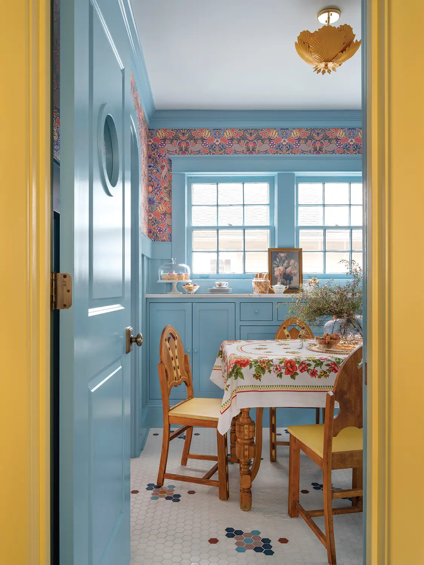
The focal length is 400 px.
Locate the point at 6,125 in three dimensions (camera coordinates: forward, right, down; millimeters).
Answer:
(873, -444, -339)

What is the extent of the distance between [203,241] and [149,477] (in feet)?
8.12

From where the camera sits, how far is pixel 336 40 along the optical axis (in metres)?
2.35

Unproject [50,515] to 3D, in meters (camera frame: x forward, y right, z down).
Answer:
(0.93, -0.37, 0.54)

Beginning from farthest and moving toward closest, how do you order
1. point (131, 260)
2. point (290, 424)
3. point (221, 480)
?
point (290, 424)
point (131, 260)
point (221, 480)

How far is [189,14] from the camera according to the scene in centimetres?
262

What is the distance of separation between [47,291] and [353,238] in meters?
4.07

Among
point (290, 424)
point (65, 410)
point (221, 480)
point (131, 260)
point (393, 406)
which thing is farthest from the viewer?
point (290, 424)

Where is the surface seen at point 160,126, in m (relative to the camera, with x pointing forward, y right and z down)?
(4.18, -0.53, -1.62)

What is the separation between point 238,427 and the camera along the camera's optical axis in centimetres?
223

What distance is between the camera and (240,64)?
10.6 ft

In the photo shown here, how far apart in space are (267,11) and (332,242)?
246 centimetres

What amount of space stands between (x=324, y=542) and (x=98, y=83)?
2062 mm

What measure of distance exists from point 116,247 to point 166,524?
5.06ft

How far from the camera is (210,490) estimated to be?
98.8 inches

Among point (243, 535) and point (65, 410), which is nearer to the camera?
point (65, 410)

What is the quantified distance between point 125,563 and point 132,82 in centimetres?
299

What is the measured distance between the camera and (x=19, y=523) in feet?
2.84

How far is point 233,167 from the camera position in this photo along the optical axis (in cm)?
423

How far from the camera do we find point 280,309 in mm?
3688

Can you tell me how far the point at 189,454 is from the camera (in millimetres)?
2676

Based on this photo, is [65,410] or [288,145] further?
[288,145]

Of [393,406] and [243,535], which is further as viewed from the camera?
[243,535]
